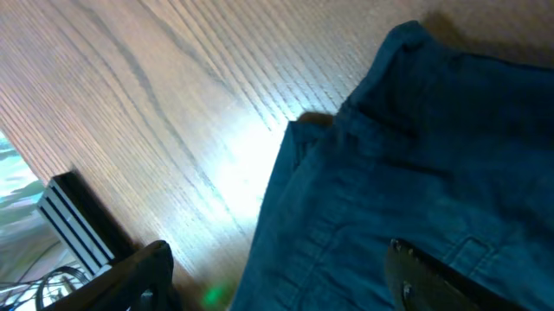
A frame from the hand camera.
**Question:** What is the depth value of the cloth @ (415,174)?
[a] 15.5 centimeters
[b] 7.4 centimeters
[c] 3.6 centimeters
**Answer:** a

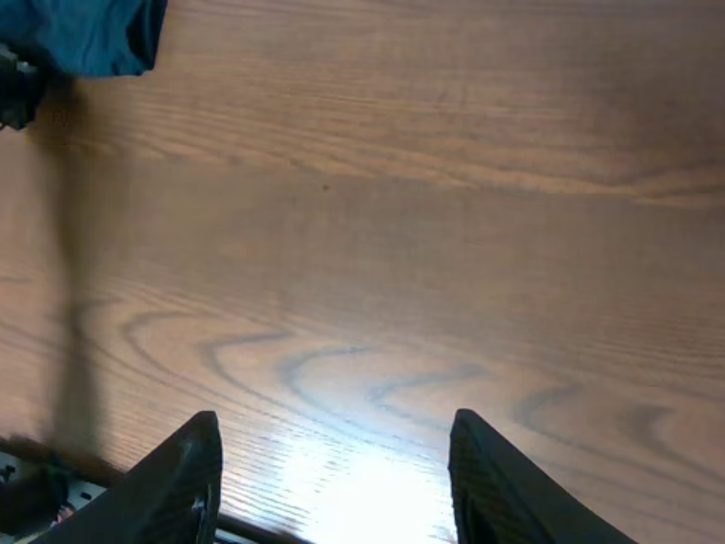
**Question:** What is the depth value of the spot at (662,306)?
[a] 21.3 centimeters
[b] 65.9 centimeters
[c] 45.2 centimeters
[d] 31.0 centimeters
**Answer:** c

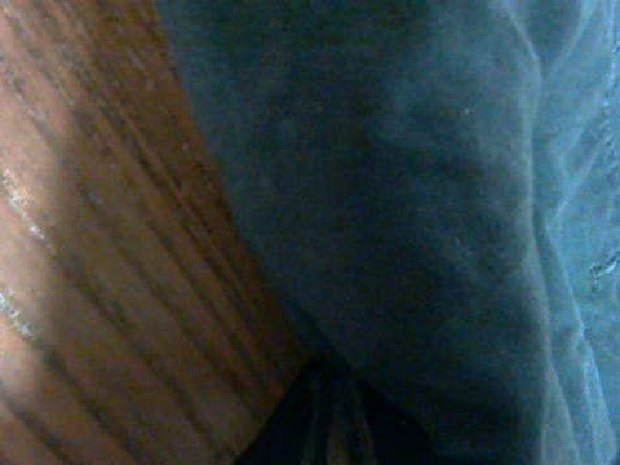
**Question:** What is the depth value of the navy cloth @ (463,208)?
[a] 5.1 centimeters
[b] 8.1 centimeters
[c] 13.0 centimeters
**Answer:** b

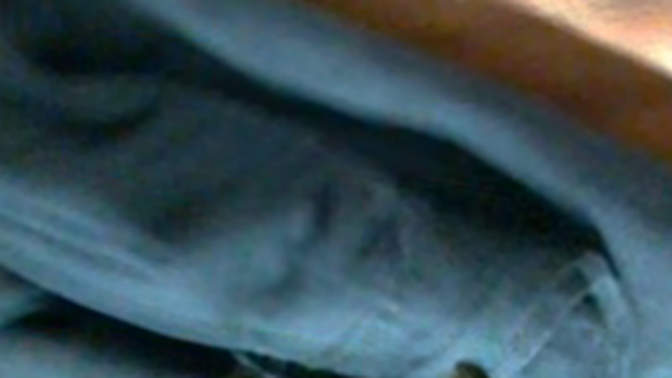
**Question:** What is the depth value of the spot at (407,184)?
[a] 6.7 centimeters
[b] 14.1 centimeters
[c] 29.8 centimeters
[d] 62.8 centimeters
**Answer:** b

